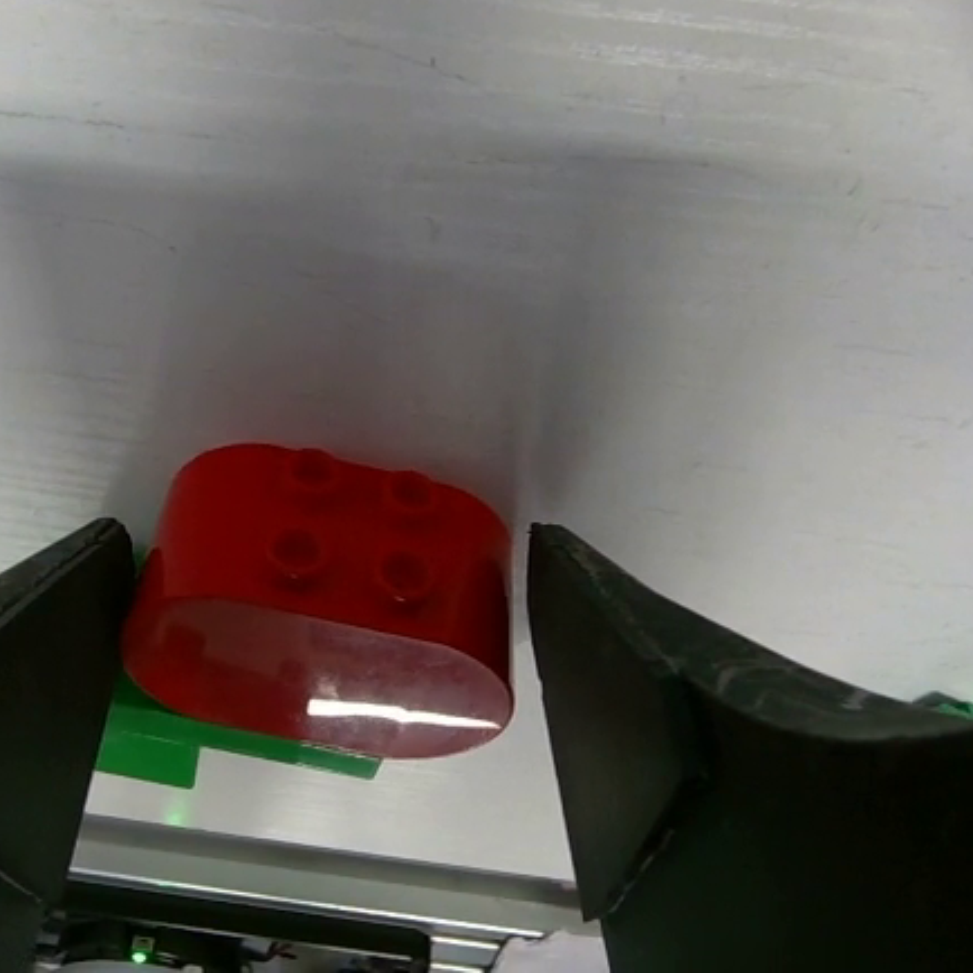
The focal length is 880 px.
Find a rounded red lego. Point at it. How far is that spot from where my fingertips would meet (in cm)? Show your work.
Where the fingertips would meet: at (326, 542), depth ≈ 14.9 cm
Rounded red lego: at (321, 601), depth ≈ 12.7 cm
Ahead = object depth − fingertip depth = 12.7 − 14.9 = -2.2 cm
Right of the fingertips ≈ 0.0 cm
Down from the fingertips ≈ 0.6 cm
Straight-line distance = √(ahead² + right² + down²) = √((-2.2)² + 0.0² + 0.6²) = 2.3 cm
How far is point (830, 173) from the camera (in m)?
0.105
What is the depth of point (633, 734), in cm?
8.9
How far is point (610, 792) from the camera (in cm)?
9.6
